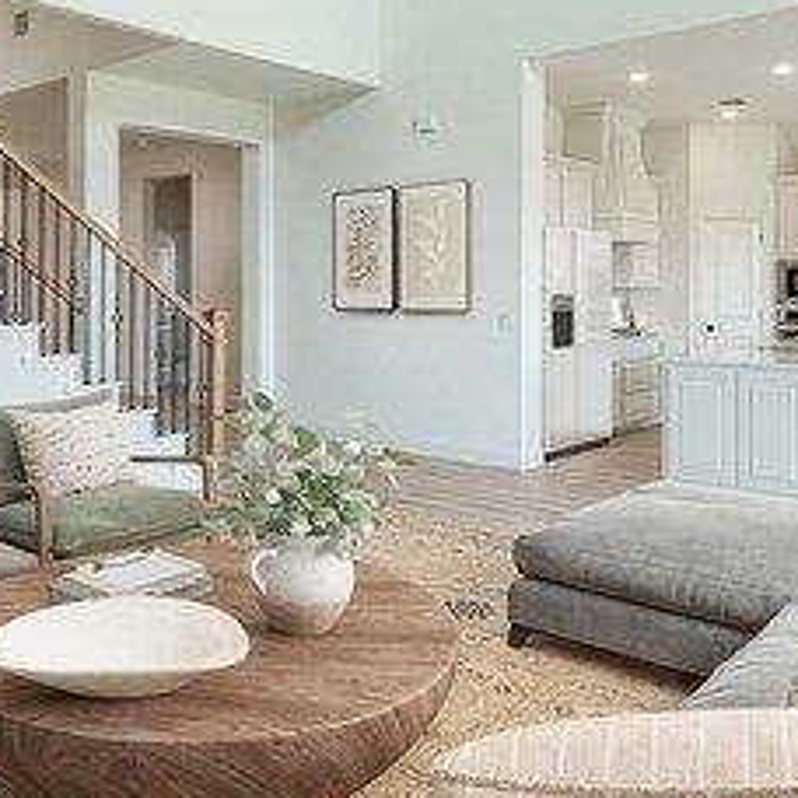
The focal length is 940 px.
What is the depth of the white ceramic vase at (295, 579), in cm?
217.8
